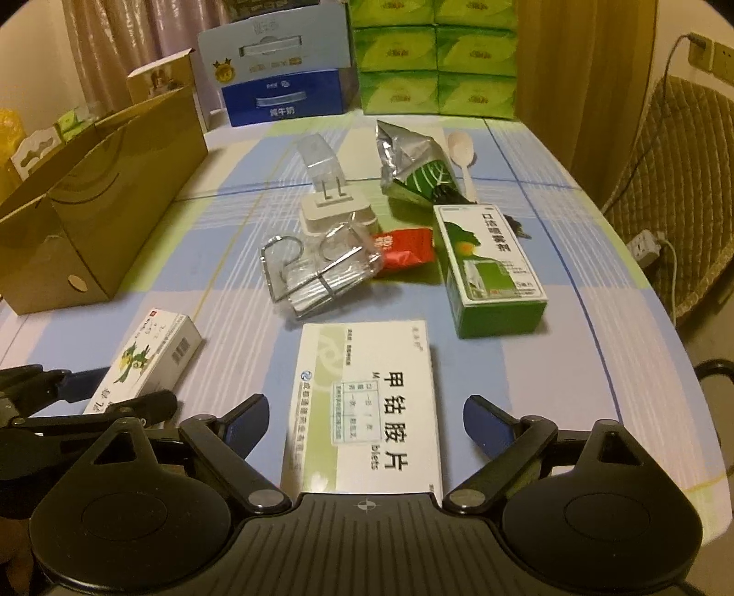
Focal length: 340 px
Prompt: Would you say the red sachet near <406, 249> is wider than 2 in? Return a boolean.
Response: False

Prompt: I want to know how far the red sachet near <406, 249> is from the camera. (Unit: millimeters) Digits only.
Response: 241

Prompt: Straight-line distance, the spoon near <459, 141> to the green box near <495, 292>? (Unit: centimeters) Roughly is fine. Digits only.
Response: 28

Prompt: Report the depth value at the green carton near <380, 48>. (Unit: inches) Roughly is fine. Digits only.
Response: 17

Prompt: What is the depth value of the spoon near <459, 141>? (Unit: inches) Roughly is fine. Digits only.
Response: 15

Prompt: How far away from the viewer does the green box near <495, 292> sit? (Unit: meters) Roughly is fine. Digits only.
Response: 0.19

